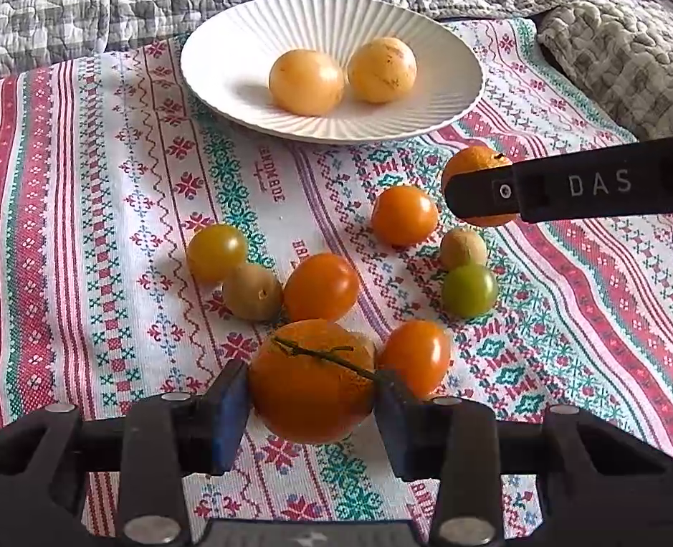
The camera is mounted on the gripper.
farther target (the green stem located at 326,355, the white ribbed plate located at 220,49) ... white ribbed plate
the point at 123,166 depth from viewpoint (m) ... 0.305
dist the point at 99,143 to the white ribbed plate located at 220,49 (m) ... 0.117
real distance the point at 229,401 to the green stem located at 326,355 (m) ... 0.031
